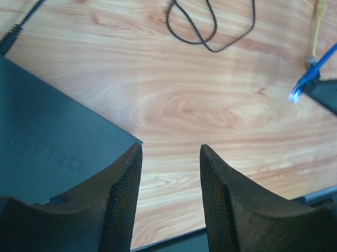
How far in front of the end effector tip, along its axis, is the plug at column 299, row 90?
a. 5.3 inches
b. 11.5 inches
a. 5.3 inches
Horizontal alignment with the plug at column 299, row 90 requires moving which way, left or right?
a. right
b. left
a. right
